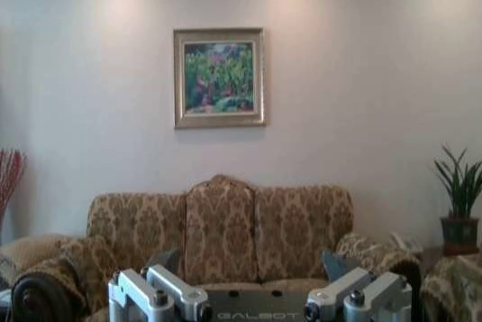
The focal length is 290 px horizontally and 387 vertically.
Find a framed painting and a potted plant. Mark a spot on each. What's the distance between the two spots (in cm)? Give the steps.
Framed painting: at (218, 77), depth ≈ 265.8 cm
Potted plant: at (465, 201), depth ≈ 239.5 cm
Gap across the image ≈ 220.4 cm
Depth gap = 265.8 - 239.5 = 26.3 cm
Distance = √(gap across the image² + depth gap²) = √(220.4² + 26.3²) = 222.0 cm
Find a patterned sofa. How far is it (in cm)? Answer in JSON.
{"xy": [213, 247], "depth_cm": 224.0}
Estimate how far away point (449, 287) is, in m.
1.429
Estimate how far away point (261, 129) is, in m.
2.656
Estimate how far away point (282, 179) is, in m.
2.626
